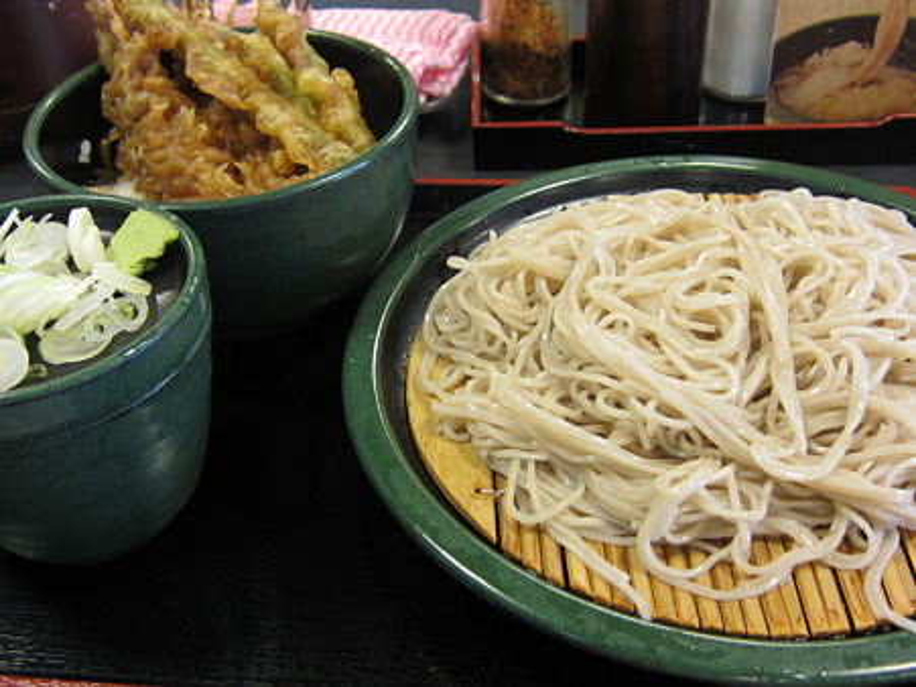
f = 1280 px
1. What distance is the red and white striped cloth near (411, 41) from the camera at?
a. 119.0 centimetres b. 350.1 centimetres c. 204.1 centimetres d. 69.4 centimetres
d. 69.4 centimetres
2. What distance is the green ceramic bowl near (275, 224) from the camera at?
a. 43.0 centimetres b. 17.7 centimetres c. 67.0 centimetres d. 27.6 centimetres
a. 43.0 centimetres
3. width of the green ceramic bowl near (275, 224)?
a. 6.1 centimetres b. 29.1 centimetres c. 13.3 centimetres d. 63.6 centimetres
c. 13.3 centimetres
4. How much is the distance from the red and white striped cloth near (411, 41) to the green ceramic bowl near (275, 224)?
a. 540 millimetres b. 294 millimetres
b. 294 millimetres
